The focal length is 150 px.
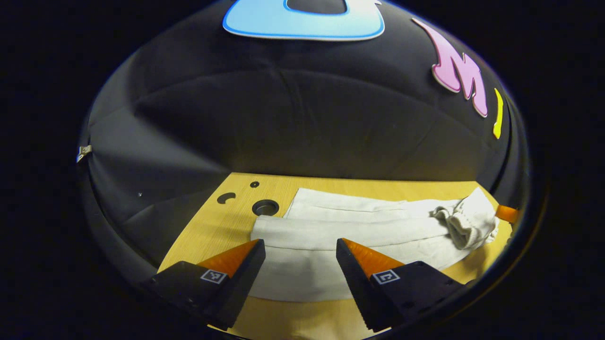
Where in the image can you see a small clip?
(84,152)

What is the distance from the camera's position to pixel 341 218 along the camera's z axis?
0.261 meters

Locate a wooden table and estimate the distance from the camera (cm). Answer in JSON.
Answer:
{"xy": [227, 226], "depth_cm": 22.8}

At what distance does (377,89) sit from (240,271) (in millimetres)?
320

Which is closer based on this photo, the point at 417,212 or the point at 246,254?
the point at 246,254

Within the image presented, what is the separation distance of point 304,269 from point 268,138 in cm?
26.7

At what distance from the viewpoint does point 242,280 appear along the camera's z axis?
0.227 ft

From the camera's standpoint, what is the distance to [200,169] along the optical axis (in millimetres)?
330

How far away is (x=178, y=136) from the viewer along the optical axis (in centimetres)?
25.7

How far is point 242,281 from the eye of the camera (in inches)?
2.74

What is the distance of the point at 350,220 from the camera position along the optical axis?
10.02 inches

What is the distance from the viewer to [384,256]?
9.2 centimetres

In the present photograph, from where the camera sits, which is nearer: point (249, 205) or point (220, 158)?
point (249, 205)

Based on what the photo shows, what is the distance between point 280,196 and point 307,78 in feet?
0.880

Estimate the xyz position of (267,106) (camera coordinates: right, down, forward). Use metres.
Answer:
(-0.060, -0.129, 0.235)

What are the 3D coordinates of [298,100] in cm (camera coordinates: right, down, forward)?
(-0.7, -13.7, 22.7)

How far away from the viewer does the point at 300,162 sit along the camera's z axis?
1.131 ft

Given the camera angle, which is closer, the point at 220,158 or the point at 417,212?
the point at 417,212

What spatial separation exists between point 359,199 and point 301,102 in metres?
0.254

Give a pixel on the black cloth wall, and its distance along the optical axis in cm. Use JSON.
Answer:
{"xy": [293, 123], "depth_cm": 26.3}
